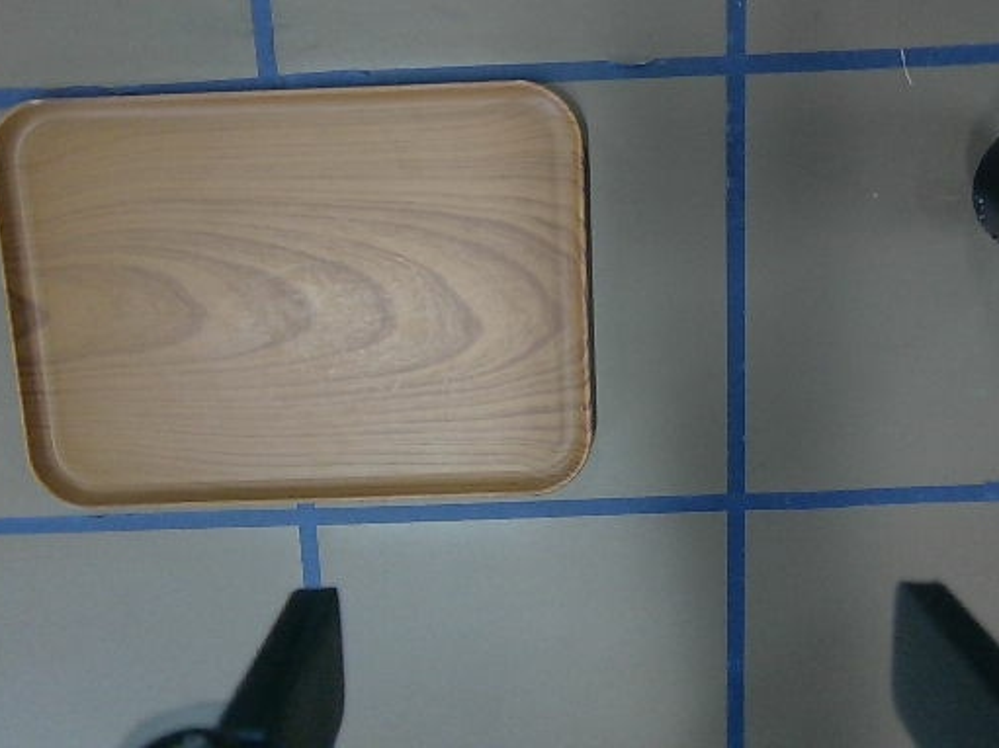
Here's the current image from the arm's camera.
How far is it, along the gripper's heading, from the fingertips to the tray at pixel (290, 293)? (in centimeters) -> 33.3 cm along the approach axis.
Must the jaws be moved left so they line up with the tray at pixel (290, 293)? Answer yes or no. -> Yes.
